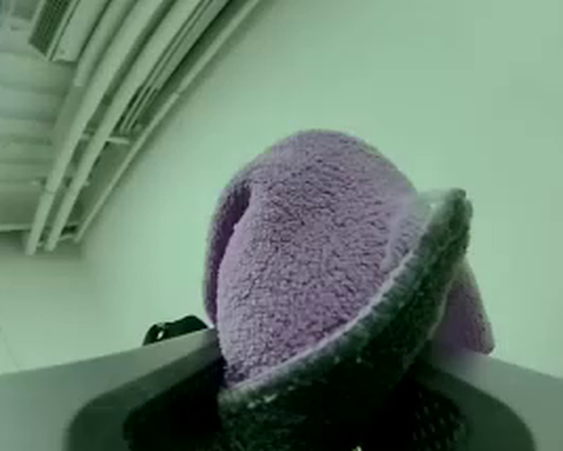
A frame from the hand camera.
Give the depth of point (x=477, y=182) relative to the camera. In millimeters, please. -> 1011
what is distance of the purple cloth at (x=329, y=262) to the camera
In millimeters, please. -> 85
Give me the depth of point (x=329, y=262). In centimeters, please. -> 8.5
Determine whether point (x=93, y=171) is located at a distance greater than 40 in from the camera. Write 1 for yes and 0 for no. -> 1
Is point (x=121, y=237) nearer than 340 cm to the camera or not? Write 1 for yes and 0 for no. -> 1
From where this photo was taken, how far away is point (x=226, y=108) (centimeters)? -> 165.2
